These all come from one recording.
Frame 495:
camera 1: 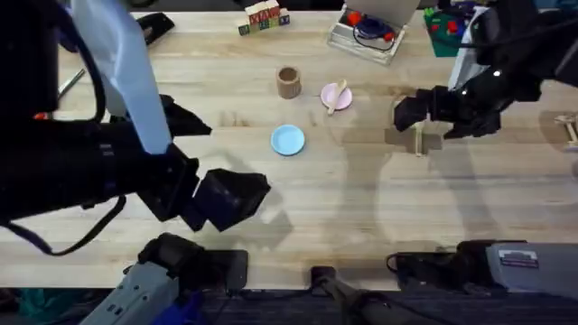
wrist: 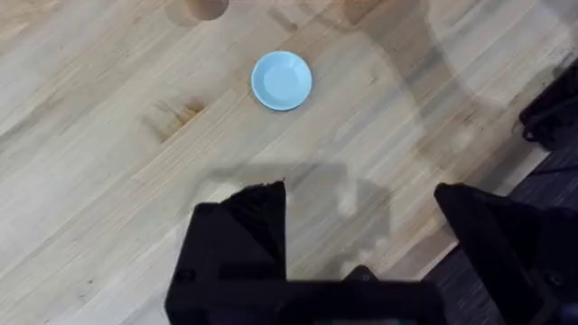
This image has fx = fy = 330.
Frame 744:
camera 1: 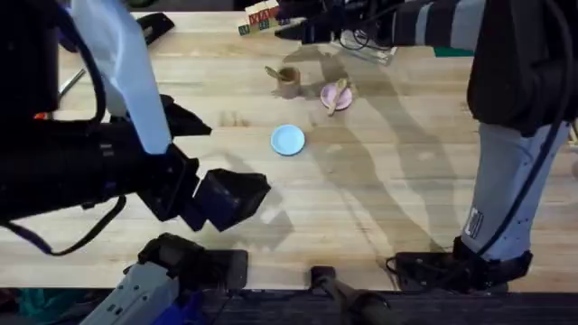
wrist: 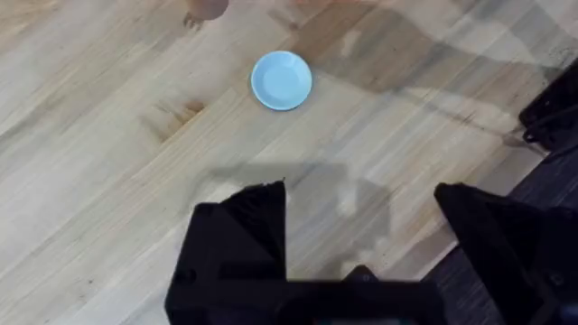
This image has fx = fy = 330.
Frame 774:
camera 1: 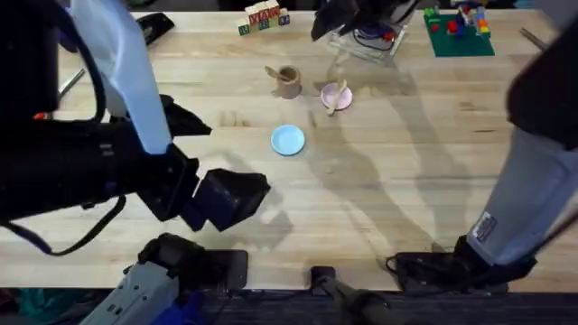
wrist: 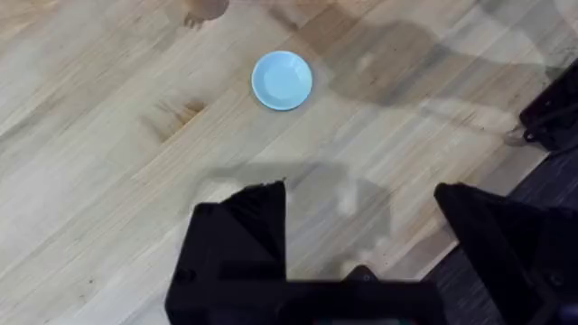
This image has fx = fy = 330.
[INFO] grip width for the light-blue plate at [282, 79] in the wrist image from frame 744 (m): 0.081
